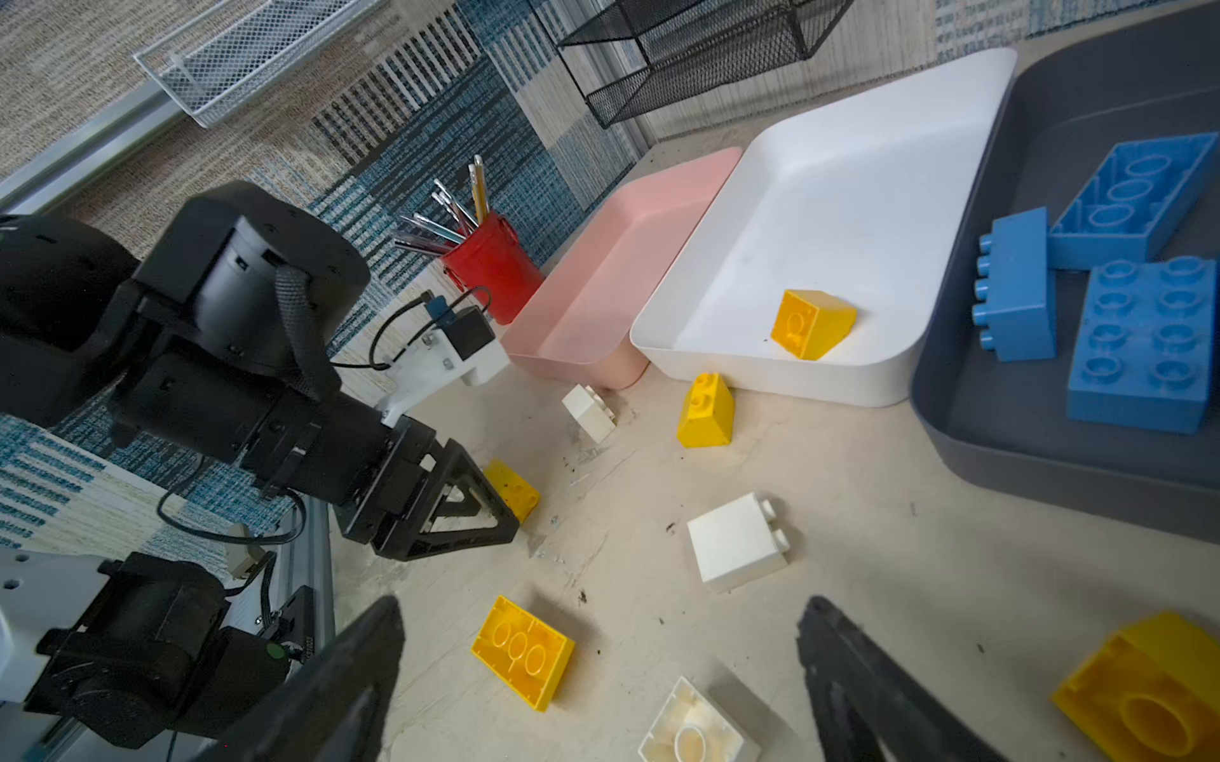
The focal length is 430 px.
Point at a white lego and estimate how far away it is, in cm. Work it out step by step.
Position in the image: (739, 546)
Opposite edges: (697, 561), (770, 528)
Size in the image = √((770 - 697)² + (561 - 528)²) = 80 px
Actual size ≈ 3.9 cm
Depth = focal length × actual size / size in the image = 430 × 3.9 / 80 = 21.0 cm
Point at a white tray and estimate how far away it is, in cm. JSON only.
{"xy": [836, 210], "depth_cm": 34.1}
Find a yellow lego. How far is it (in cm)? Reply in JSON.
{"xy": [518, 646], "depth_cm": 23.6}
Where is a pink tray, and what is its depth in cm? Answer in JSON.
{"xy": [565, 340], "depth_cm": 46.1}
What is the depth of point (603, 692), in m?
0.216
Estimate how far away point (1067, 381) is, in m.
0.182
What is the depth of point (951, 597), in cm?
16.4
